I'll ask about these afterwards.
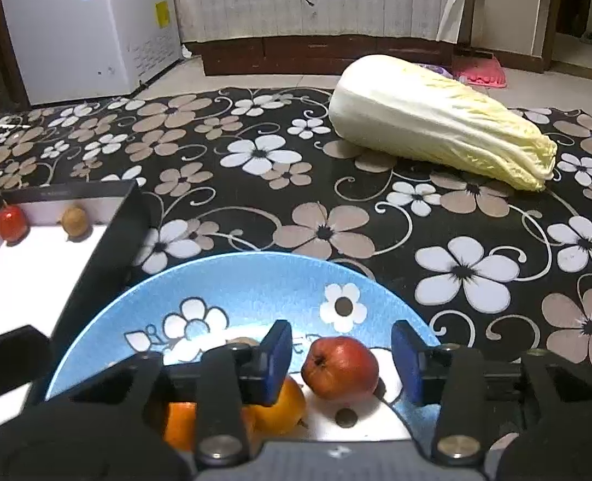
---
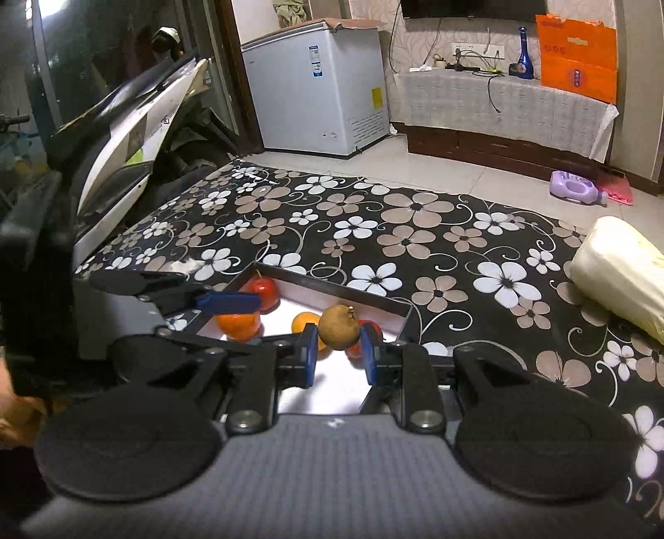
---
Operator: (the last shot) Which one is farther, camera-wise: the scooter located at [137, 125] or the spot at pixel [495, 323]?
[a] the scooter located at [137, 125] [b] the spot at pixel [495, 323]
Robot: a
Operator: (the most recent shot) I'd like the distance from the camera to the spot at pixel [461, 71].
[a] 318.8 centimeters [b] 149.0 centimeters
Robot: b
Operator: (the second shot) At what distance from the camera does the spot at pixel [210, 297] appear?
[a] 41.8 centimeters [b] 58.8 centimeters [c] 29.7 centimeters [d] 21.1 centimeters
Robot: d
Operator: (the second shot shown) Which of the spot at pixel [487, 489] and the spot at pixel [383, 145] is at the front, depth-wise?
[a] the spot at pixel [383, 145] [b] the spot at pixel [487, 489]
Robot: b
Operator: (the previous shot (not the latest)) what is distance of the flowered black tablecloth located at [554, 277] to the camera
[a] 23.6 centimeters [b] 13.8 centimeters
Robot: a
